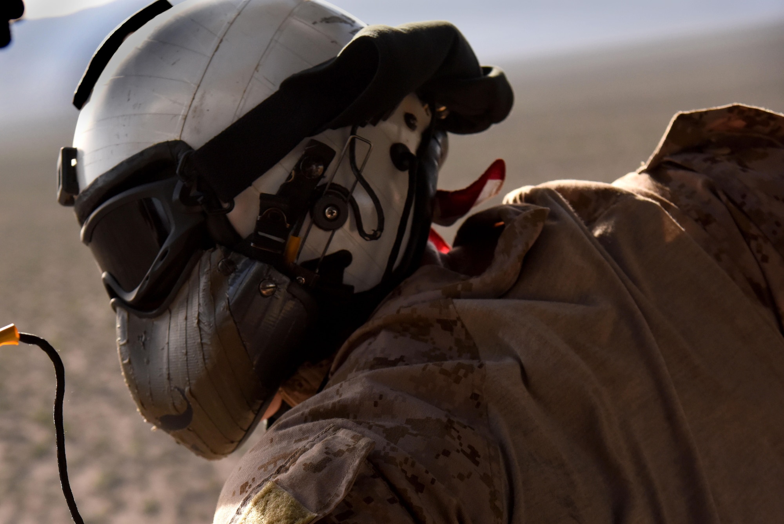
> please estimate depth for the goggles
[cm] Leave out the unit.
85.9
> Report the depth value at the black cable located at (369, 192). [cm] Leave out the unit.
85.9
